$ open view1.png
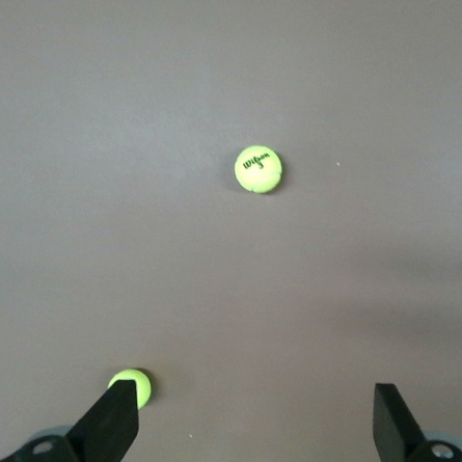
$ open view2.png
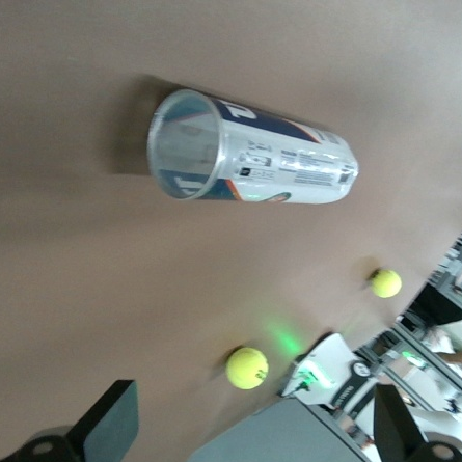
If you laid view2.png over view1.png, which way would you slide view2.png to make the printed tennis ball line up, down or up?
up
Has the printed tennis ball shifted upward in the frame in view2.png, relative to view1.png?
no
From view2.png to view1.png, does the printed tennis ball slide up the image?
yes
